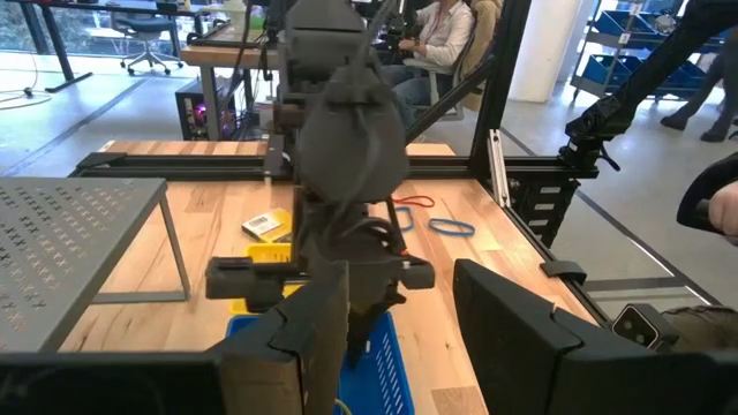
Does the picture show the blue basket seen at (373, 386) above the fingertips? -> no
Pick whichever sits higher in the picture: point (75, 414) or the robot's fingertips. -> the robot's fingertips
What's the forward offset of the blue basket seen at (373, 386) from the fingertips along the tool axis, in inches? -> 7.2
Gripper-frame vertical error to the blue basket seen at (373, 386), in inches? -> down: 8.9
